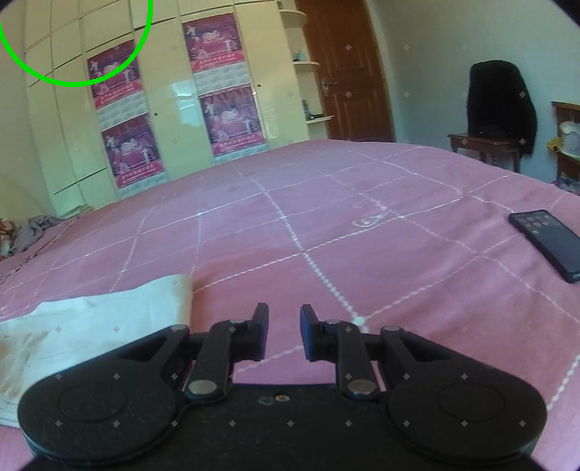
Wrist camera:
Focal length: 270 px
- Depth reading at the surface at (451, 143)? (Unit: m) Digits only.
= 1.52
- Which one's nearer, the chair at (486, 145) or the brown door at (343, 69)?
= chair
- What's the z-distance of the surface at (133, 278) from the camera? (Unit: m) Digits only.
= 0.38
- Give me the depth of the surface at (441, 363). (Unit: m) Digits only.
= 0.06
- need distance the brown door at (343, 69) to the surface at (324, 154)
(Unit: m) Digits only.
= 2.04
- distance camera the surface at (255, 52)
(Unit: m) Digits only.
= 1.58
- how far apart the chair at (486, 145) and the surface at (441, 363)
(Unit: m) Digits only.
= 1.81
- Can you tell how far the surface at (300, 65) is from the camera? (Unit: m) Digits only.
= 1.81
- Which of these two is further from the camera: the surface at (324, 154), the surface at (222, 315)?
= surface at (324, 154)
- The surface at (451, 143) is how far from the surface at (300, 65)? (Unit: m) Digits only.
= 1.30
